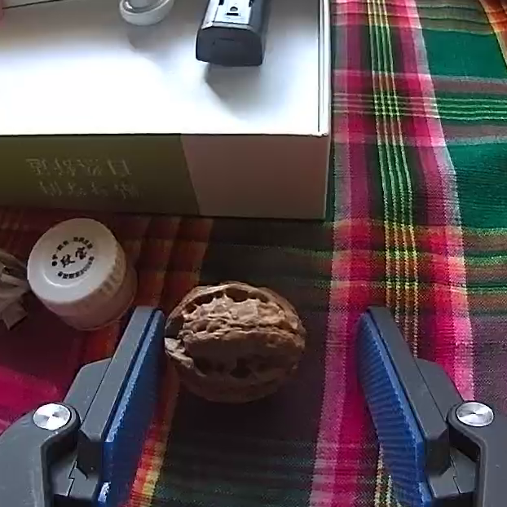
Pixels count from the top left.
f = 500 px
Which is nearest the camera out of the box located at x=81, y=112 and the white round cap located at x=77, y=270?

The white round cap

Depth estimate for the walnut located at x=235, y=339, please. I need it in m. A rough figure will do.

0.10 m

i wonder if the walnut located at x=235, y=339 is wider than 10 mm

Yes

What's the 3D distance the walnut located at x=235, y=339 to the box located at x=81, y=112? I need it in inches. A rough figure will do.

5 in

